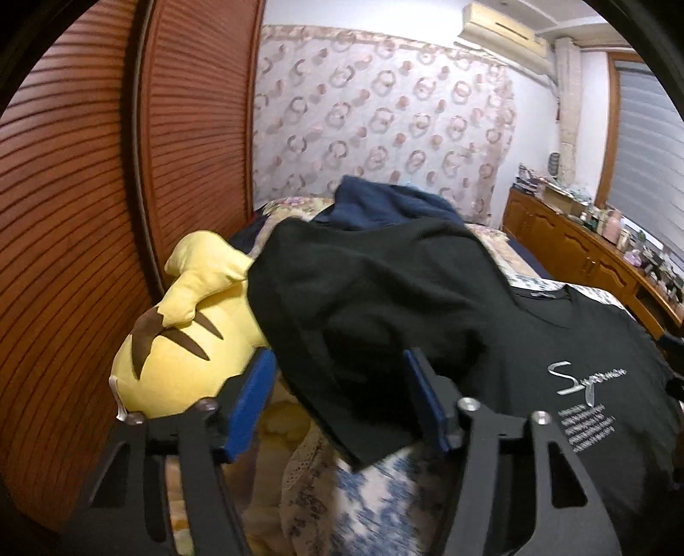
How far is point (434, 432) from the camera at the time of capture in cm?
6.7

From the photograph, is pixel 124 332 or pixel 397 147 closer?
pixel 124 332

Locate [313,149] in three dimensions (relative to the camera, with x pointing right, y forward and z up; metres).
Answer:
(-0.203, 1.821, 1.031)

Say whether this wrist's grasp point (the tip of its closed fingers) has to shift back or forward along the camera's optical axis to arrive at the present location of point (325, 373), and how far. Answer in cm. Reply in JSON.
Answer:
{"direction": "forward", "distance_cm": 2.8}

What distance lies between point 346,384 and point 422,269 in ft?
0.34

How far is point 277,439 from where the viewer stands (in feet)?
1.18

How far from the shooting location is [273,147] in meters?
1.80

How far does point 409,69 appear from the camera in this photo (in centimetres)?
143.6

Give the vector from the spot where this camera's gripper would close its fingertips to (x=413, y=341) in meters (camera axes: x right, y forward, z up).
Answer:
(0.045, 0.022, 0.000)

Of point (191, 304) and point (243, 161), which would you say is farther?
point (243, 161)

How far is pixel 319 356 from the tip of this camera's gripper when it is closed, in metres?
0.03

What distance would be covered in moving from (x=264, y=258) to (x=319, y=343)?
6.2cm

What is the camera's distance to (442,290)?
0.17 m

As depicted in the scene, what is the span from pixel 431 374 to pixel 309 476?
0.30 m

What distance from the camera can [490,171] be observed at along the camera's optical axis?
1804mm

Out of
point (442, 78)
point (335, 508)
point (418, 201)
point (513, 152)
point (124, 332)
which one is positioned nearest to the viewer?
point (335, 508)

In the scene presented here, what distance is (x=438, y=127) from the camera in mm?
1690

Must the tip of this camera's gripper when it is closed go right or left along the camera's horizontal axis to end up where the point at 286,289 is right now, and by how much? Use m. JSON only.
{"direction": "left", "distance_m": 0.030}

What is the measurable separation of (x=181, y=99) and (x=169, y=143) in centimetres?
12.6

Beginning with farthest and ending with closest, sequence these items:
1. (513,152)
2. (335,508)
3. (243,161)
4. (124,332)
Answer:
1. (513,152)
2. (243,161)
3. (124,332)
4. (335,508)

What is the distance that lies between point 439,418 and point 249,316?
16.12 inches

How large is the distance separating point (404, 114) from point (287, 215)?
1.33 m

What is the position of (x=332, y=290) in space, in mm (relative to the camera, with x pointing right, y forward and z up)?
(-4, 155, -4)

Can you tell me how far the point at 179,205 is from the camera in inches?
22.33

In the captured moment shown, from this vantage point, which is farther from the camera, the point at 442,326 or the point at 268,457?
the point at 268,457

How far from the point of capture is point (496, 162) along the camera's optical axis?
1.76 meters

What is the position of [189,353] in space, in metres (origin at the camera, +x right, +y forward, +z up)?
(-0.200, 0.299, -0.092)
